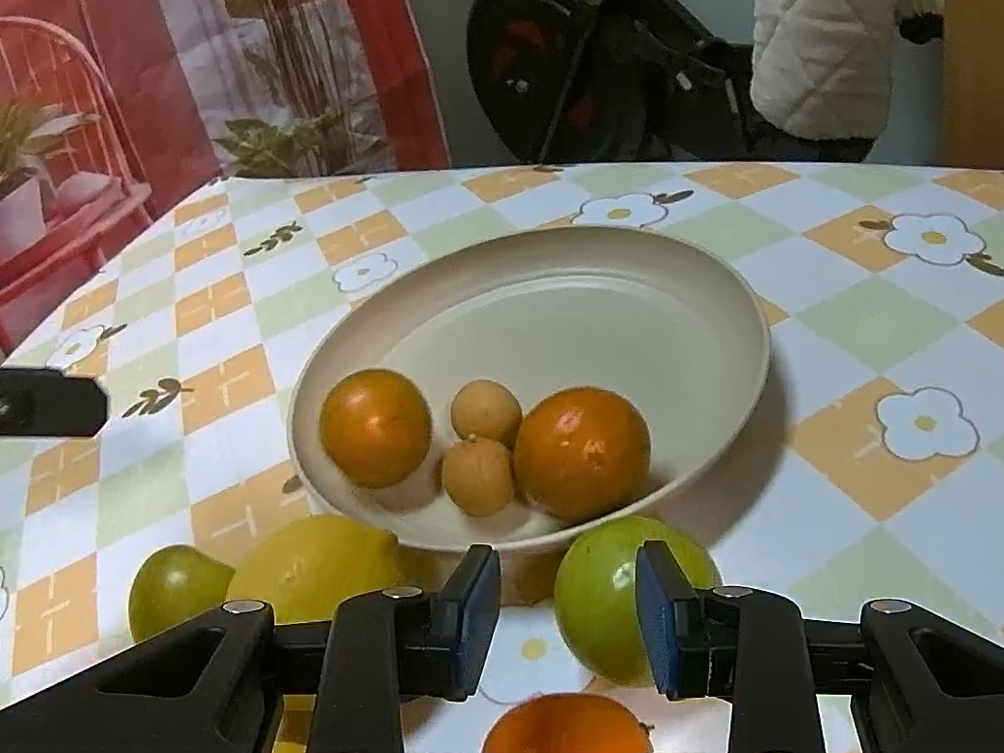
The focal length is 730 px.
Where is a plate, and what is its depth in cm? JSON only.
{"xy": [640, 313], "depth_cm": 32.6}
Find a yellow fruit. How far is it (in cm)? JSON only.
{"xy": [307, 568], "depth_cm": 19.2}
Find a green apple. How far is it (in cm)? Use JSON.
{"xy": [598, 616], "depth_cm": 18.4}
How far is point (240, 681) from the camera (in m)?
0.073
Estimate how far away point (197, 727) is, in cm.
5.7
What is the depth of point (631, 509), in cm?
21.8
